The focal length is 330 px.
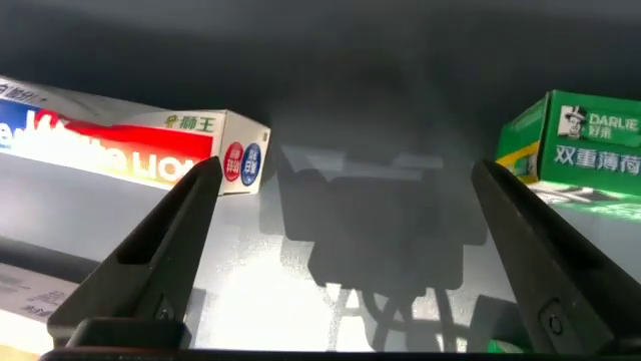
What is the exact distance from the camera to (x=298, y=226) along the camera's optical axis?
6.87 inches

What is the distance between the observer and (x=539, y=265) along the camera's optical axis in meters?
0.08

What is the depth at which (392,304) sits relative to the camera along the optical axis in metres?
0.16

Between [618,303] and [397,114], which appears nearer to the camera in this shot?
[618,303]

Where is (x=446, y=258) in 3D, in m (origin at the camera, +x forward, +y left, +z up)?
(0.161, -0.063, -0.038)

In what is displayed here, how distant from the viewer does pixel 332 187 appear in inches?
6.84

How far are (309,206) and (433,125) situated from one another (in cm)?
7.7

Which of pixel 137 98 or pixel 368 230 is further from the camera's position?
pixel 137 98

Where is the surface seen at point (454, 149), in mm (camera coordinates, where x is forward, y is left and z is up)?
(165, -69, 16)

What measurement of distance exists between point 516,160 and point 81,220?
9.20 inches

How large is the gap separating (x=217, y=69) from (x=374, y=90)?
0.304 feet

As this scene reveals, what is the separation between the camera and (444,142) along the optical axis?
0.17m

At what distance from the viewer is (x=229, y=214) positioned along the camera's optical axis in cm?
18.1

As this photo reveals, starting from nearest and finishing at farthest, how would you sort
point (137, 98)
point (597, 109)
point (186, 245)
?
point (186, 245), point (597, 109), point (137, 98)

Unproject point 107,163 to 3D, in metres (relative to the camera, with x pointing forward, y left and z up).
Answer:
(0.136, 0.088, 0.008)

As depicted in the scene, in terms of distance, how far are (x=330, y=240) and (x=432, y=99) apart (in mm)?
91

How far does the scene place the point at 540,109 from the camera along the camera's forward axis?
0.12 meters

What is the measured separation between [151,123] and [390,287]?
5.27 inches

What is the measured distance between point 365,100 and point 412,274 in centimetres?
9.3

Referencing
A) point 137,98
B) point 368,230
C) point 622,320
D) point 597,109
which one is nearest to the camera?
point 622,320

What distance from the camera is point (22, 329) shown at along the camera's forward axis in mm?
138

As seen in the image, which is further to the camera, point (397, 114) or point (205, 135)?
point (397, 114)

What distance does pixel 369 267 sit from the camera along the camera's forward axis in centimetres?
16.6
